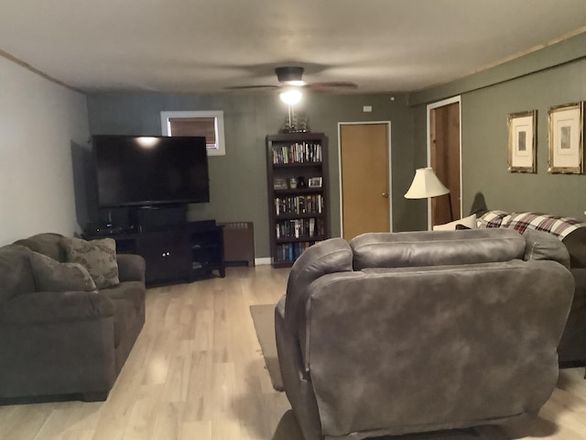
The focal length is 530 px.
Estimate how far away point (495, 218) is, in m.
4.957
